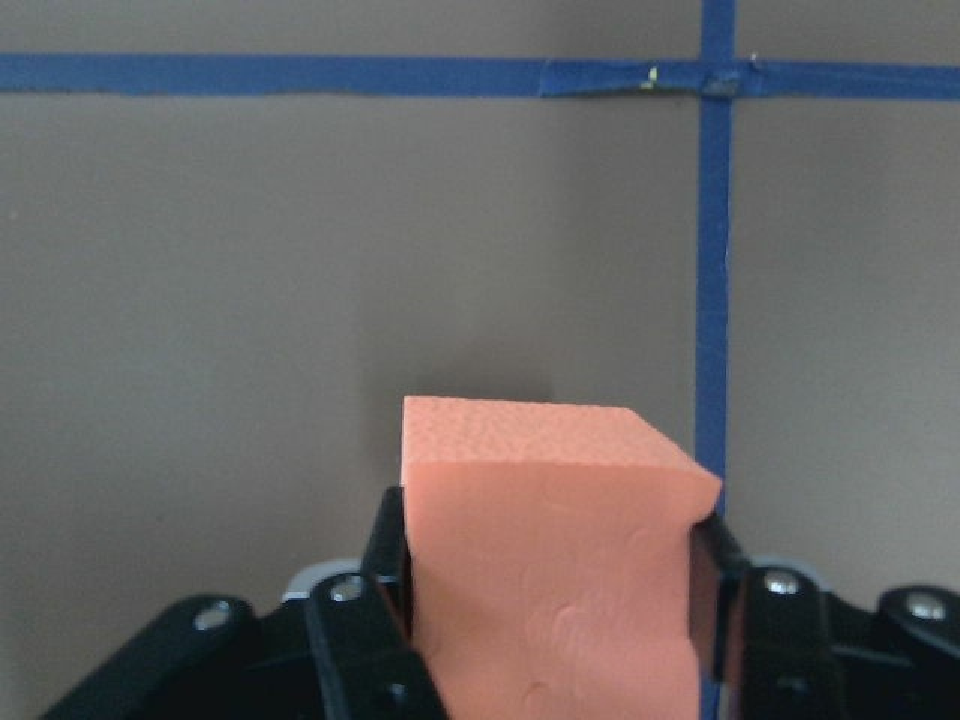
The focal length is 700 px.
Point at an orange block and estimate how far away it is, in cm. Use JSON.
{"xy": [551, 513], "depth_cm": 12.7}
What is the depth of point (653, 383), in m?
0.201
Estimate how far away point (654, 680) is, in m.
0.131
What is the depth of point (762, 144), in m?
0.199
